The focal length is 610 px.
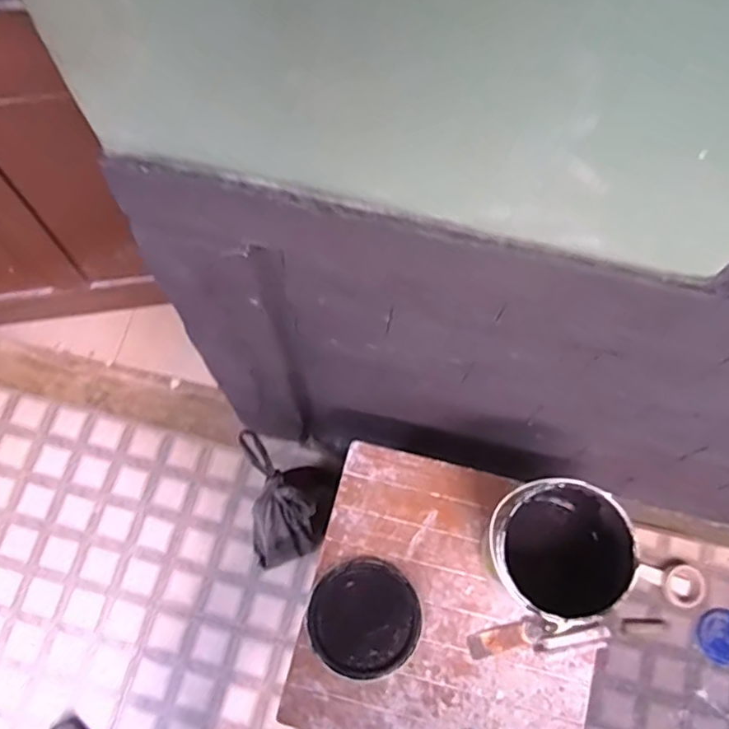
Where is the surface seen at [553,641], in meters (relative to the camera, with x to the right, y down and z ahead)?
(0.290, 0.427, 0.899)

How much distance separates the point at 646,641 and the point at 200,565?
103.9 centimetres

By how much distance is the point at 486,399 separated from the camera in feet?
3.254

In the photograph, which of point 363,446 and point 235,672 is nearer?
point 363,446

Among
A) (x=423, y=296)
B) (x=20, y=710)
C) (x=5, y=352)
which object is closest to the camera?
(x=423, y=296)

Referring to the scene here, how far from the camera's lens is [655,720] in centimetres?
127.8

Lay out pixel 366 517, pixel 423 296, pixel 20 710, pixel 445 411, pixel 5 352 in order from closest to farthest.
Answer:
pixel 423 296 → pixel 366 517 → pixel 445 411 → pixel 20 710 → pixel 5 352

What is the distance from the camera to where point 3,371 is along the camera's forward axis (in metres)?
1.577

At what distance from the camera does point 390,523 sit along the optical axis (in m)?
0.984

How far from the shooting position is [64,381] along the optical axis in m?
1.571

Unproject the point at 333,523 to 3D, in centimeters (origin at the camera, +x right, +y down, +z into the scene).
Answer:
(-5.1, 26.1, 97.7)

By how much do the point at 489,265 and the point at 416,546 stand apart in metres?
0.524

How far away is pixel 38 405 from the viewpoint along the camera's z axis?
1.530 m

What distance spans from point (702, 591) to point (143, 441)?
1.369 metres

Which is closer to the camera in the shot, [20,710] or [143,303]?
[20,710]

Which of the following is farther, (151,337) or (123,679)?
(151,337)

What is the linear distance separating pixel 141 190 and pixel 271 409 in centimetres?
87.0

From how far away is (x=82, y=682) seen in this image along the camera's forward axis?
4.223 ft

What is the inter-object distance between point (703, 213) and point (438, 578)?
0.661 meters

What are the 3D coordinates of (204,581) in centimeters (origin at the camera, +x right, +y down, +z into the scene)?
(-37.1, 50.4, 137.4)

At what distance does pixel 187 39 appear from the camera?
0.545 m

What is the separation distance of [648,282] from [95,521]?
4.284 ft

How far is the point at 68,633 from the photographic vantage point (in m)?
1.328
